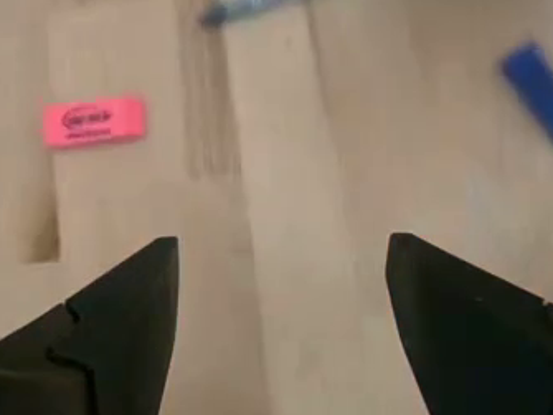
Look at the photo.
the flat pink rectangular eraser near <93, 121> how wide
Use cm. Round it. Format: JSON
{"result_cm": 2}
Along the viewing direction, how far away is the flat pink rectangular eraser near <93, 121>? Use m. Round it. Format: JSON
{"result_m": 0.27}
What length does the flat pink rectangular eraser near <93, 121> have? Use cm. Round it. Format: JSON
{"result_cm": 5}
